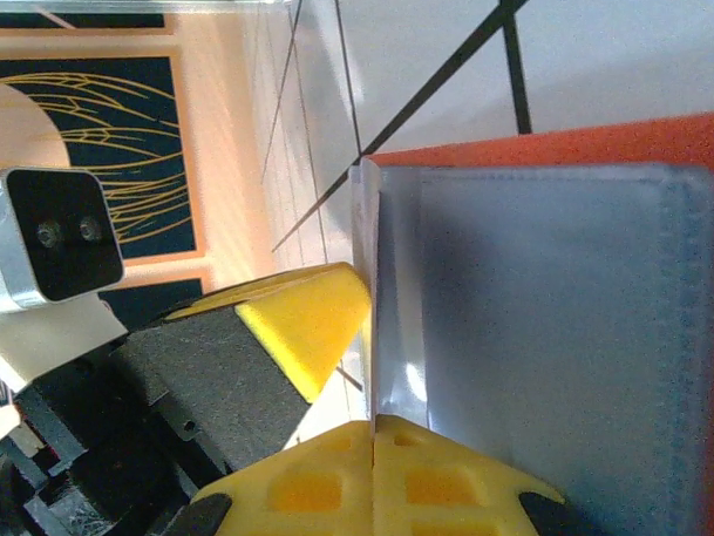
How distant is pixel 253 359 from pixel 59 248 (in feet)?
0.259

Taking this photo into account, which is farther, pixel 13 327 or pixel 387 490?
pixel 13 327

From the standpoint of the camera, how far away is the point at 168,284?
711mm

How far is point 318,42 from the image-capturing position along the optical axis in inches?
8.43

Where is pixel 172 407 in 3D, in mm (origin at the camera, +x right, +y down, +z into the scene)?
(-56, 43, 140)

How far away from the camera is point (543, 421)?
7.5cm

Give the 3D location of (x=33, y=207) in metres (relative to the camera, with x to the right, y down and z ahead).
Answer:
(-0.101, -0.019, 0.144)

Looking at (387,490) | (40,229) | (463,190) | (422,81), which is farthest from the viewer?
(40,229)

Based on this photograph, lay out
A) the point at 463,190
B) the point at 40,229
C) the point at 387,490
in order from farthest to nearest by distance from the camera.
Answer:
the point at 40,229 → the point at 463,190 → the point at 387,490

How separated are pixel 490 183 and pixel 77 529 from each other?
132mm

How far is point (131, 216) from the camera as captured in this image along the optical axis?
704 millimetres

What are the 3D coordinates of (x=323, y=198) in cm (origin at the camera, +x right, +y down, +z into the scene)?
(-1.9, -3.8, 25.5)

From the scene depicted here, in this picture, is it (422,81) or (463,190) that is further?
(422,81)

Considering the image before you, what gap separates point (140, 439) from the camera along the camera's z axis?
0.462 feet

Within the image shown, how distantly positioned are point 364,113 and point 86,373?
12.3 cm

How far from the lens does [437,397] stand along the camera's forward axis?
0.110 m

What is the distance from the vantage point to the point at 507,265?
80 mm

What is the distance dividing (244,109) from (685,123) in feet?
2.528

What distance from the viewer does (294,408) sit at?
0.131m

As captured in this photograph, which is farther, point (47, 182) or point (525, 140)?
point (47, 182)

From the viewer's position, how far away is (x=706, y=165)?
4.8 centimetres

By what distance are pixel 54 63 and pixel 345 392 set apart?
71.3 centimetres
